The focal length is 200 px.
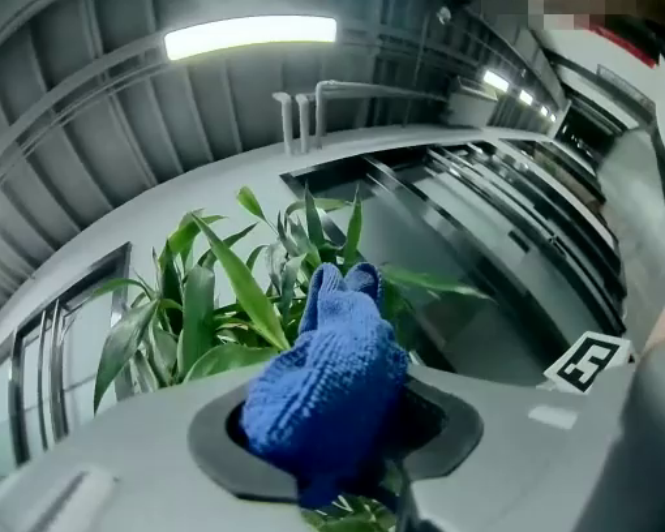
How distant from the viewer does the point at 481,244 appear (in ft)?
3.233

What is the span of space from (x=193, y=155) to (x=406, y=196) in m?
1.877

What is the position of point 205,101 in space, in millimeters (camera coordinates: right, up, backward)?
(-1045, 1362, -1152)

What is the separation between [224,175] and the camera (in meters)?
1.399

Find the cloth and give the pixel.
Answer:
[325, 384]

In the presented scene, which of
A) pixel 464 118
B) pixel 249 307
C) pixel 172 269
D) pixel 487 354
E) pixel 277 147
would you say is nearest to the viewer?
pixel 249 307

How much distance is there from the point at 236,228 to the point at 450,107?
3020 mm

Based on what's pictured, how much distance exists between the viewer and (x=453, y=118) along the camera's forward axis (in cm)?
213.6

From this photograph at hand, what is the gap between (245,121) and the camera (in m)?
1.472

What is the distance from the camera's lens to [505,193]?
55.03 inches

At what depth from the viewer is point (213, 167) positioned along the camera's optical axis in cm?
149.5

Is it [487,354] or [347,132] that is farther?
[347,132]

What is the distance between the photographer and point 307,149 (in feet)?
5.100

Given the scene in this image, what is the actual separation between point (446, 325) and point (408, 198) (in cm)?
86.3

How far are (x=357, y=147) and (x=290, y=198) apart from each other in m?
0.966

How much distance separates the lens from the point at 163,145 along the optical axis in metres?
1.209

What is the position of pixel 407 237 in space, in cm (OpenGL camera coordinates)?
(45.6, 17.1, -114.4)

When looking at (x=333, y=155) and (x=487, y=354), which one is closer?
(x=487, y=354)
